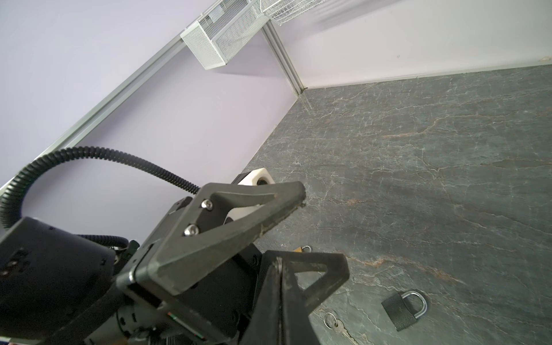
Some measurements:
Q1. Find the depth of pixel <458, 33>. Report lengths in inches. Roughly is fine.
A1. About 16 in from the camera.

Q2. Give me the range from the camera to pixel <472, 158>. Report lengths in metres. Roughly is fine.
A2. 0.32 m or so.

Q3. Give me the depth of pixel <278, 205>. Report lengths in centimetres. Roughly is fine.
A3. Maybe 10 cm.

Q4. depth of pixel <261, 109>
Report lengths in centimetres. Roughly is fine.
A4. 76 cm or so.

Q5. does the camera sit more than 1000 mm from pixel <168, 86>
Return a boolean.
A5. False

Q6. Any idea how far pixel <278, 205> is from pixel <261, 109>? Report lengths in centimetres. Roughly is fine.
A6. Best guess: 70 cm.

